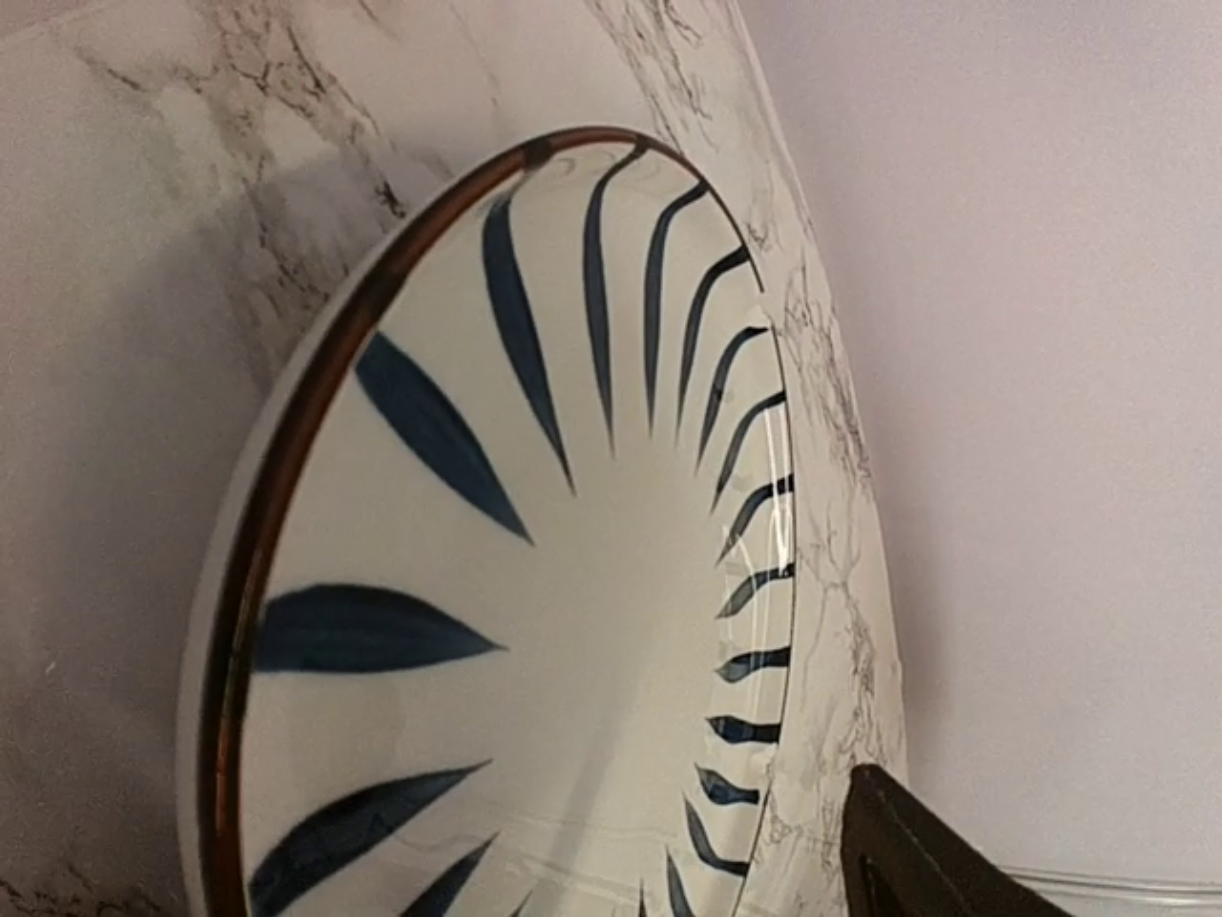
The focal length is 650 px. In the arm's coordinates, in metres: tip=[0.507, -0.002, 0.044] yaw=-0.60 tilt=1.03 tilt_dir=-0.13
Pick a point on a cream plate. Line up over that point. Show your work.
Cream plate: at (489, 648)
Where the gripper would land: (477, 750)
Error right in the image ~ 0.005 m
Error up in the image ~ 0.019 m
Image right, in the arm's axes = (cos(yaw), sin(yaw)) = (cos(-0.60), sin(-0.60)) = (0.825, -0.565)
Image up, in the arm's axes = (-sin(yaw), cos(yaw)) = (0.565, 0.825)
Move = error right * image right + error up * image up = 0.005 * (0.825, -0.565) + 0.019 * (0.565, 0.825) = (0.015, 0.013) m
Goal = tip + move = (0.507, -0.002) + (0.015, 0.013) = (0.522, 0.011) m
Length of the move = sqrt(0.015**2 + 0.013**2) = 0.01985 m
Lined up before moving (within 0.02 m)? 0.01985 < 0.02, so yes
